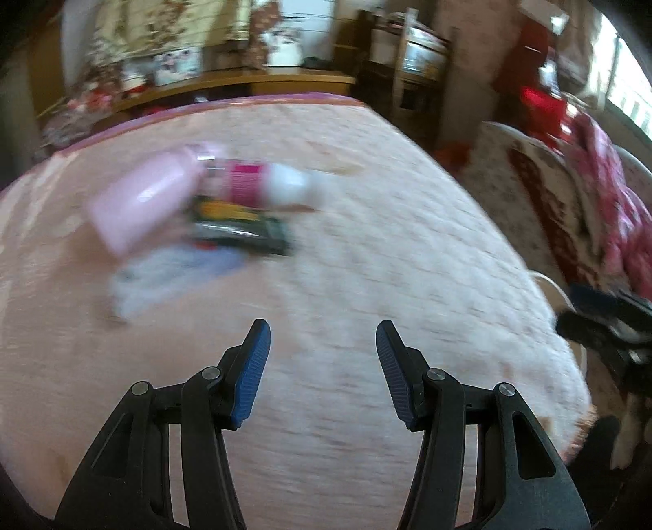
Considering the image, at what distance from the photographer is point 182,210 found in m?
0.228

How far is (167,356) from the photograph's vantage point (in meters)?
0.145

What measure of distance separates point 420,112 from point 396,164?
1159 millimetres

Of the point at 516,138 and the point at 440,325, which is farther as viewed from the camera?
the point at 516,138

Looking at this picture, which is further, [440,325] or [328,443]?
[440,325]

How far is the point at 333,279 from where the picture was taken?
0.672ft

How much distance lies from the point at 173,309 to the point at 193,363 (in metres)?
0.048

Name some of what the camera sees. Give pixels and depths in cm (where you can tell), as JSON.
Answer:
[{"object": "dark green packet", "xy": [241, 230], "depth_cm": 18.5}, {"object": "pale pink bottle", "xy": [143, 202], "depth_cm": 17.2}, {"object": "pink label", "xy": [246, 183], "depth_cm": 20.7}, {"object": "clear wrapper", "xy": [171, 273]}, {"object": "pink quilted bed", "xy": [387, 253], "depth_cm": 23.0}]

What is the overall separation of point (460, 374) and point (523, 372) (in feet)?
0.261

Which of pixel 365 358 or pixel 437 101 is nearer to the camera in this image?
pixel 365 358

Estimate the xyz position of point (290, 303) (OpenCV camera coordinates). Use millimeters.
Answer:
(-24, 28, 186)

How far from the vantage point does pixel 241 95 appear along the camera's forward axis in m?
1.072

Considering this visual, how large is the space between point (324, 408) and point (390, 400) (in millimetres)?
45

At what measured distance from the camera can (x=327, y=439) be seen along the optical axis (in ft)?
0.423

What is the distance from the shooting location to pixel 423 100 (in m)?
1.154

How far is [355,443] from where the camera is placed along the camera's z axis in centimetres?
12.8

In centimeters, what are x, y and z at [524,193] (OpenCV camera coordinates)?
(65.2, -23.8, 59.2)

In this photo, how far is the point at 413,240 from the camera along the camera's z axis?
0.807 feet
